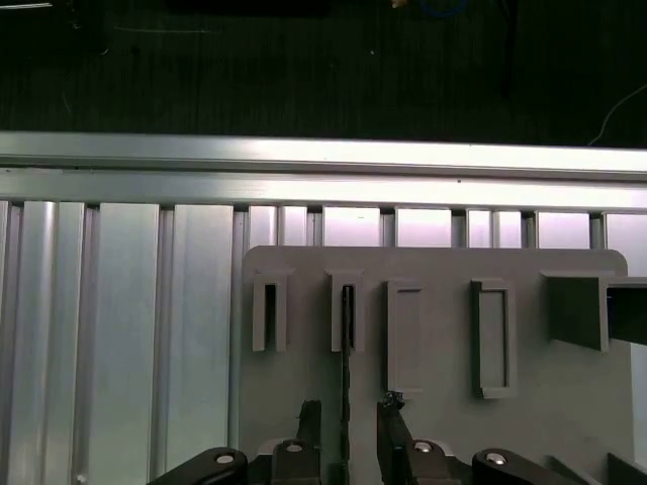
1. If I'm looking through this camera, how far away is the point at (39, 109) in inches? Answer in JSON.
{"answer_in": 40.6}
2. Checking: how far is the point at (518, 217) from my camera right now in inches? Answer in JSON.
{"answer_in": 8.8}
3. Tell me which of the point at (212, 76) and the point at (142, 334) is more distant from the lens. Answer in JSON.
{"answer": "point at (212, 76)"}
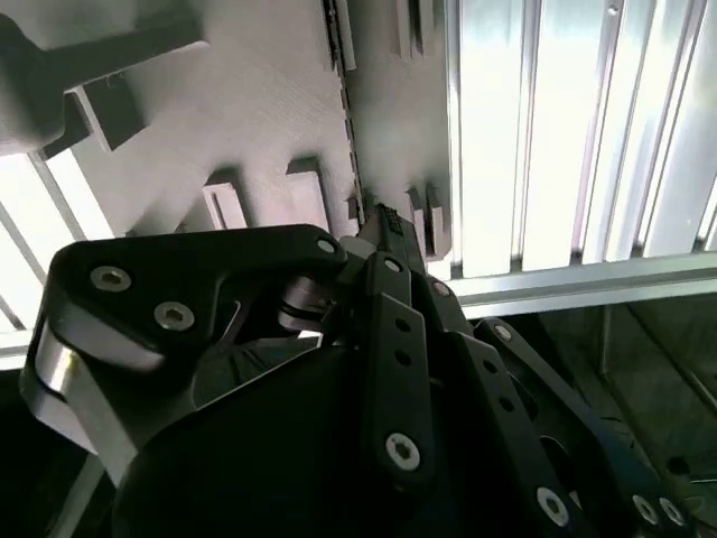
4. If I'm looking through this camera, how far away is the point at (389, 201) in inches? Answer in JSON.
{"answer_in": 10.4}
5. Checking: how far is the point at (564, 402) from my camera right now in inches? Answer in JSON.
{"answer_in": 4.1}
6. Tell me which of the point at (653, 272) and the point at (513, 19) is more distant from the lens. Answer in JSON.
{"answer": "point at (653, 272)"}
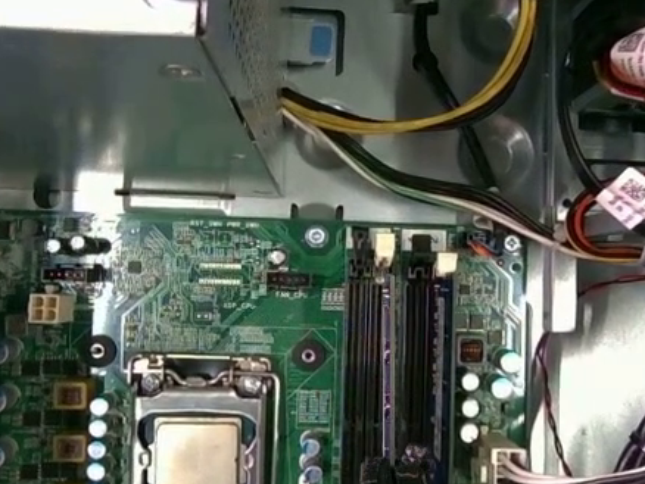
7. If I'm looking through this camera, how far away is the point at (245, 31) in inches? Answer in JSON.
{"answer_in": 4.5}
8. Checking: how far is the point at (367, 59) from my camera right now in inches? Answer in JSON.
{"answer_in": 9.1}
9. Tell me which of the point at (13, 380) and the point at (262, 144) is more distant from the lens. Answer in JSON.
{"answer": "point at (13, 380)"}
